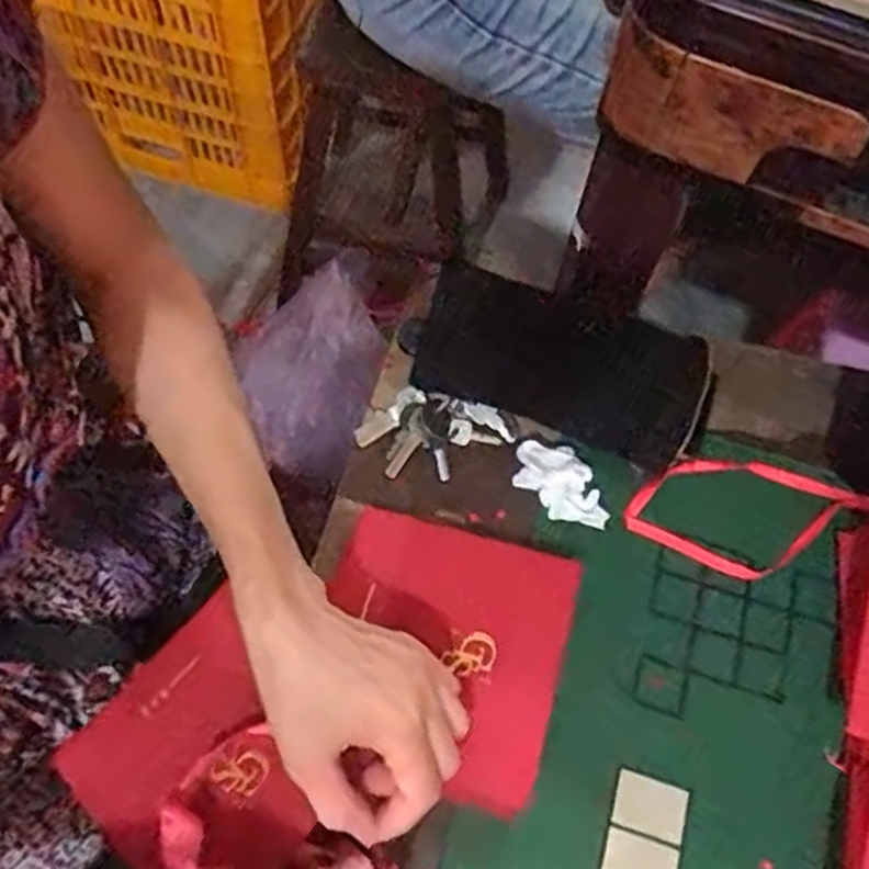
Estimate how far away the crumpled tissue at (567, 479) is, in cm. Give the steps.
Edge pixels: (518, 445), (605, 527)
Physical size ≈ 7.8 cm
Size in the image = √((605 - 518)² + (527 - 445)²) = 120 px
Focal length ≈ 780 px
Distance from the camera = focal length × physical size / size in the image = 780 × 7.8 / 120 = 50.7 cm
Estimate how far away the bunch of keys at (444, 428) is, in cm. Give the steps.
Edge pixels: (368, 411), (515, 443)
Physical size ≈ 10.3 cm
Size in the image = √((515 - 368)² + (443 - 411)²) = 150 px
Distance from the camera = focal length × physical size / size in the image = 780 × 10.3 / 150 = 53.6 cm
